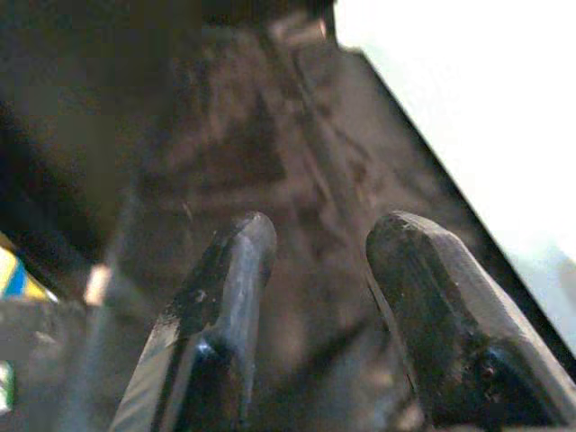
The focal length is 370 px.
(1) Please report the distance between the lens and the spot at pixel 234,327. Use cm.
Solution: In this image, the depth of the spot at pixel 234,327 is roughly 6.3 centimetres.
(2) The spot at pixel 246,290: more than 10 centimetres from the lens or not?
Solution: No
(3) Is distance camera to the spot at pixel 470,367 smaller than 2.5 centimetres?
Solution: No
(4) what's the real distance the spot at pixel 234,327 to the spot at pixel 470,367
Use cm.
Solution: Measured in 3D, the distance from the spot at pixel 234,327 to the spot at pixel 470,367 is 3.9 centimetres.
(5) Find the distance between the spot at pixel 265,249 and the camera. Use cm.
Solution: The estimated depth of the spot at pixel 265,249 from the camera is 9.2 centimetres.
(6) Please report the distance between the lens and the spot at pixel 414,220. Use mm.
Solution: Looking through the camera, the spot at pixel 414,220 is about 87 millimetres away.
